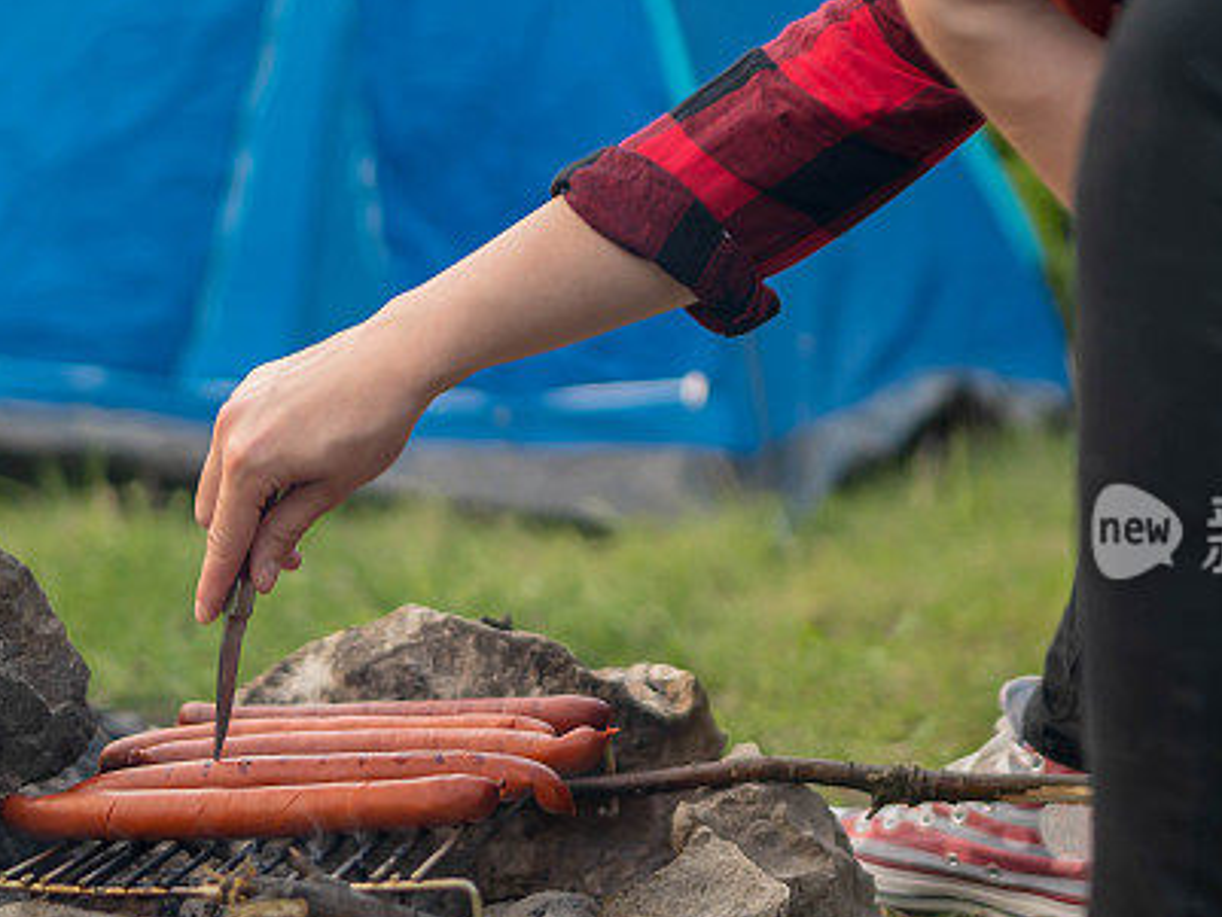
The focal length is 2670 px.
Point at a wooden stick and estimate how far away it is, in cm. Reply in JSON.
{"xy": [909, 784], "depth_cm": 150.4}
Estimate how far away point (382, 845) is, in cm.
148.1
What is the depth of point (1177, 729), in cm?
104.5
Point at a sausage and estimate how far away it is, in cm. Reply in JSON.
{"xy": [257, 805], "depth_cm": 143.5}
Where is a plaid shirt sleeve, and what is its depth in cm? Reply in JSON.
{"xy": [830, 117], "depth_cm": 140.0}
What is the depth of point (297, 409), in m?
1.34
